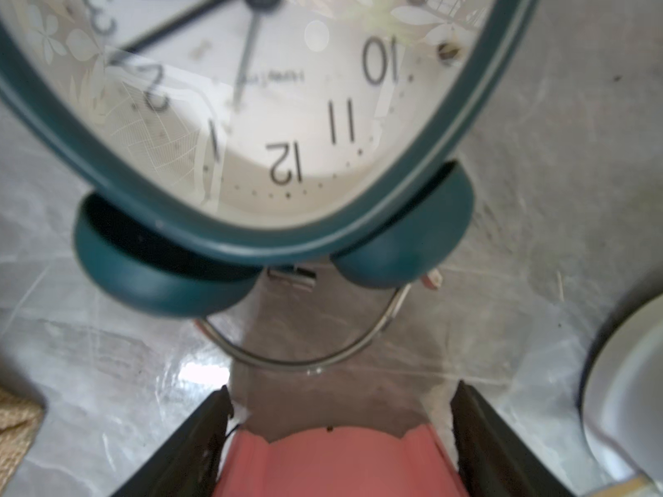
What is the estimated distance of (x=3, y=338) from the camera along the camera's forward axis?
0.095 m

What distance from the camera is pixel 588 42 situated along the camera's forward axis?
3.59 inches

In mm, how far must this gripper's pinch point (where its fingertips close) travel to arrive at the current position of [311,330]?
25

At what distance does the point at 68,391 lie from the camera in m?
0.099

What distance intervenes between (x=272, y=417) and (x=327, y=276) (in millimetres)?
54

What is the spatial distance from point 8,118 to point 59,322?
0.062 m

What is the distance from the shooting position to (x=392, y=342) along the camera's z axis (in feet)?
0.337

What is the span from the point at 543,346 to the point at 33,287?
7.19 inches

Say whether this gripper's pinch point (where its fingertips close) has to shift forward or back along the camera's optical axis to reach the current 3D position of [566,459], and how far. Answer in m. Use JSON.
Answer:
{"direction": "forward", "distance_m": 0.018}

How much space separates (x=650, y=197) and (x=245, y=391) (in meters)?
0.160

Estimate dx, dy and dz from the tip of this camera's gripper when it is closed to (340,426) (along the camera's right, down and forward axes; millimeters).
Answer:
(3, 13, 11)

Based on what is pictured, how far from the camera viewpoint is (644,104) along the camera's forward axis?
9.5cm

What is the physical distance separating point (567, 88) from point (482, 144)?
0.108ft

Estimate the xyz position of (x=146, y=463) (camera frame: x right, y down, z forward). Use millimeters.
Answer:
(-45, 48, 67)

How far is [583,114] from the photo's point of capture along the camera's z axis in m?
0.094

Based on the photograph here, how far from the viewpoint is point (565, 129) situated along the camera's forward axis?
0.095m

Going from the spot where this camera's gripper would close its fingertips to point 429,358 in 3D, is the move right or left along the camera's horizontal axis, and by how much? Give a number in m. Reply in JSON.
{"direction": "right", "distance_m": 0.036}

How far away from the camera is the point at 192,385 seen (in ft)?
0.332

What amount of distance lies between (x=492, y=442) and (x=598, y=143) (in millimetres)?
99

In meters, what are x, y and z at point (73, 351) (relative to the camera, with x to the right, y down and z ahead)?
(-0.090, 0.033, 0.097)

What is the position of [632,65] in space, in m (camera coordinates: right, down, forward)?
(0.101, -0.057, 0.093)

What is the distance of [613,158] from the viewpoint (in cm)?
9.7
